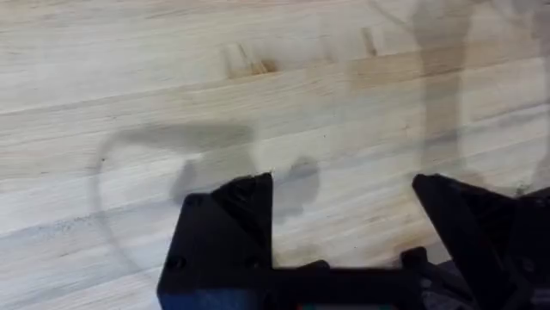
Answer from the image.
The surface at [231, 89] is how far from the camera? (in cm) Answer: 43.4
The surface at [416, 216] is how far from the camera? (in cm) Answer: 51.8
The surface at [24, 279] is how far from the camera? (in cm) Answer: 37.7
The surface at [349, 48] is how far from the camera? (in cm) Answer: 47.8
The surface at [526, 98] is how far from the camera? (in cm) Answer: 57.1
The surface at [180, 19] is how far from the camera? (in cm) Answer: 41.4
